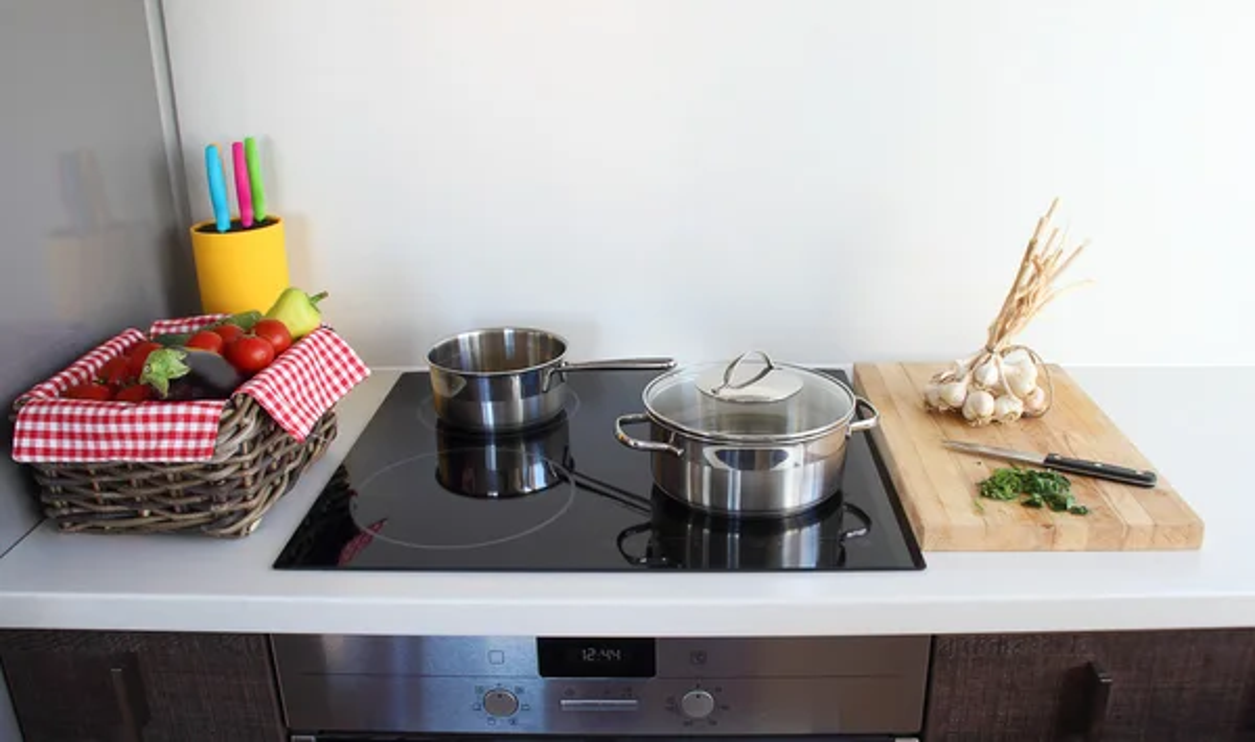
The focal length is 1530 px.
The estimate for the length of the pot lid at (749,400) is 0.22 m.
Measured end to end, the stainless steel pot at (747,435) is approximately 0.26 m.
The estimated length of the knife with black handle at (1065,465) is 0.22 m.
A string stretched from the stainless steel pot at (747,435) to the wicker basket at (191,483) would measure 0.53 m.
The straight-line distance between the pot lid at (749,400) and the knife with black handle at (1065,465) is 0.32 m.
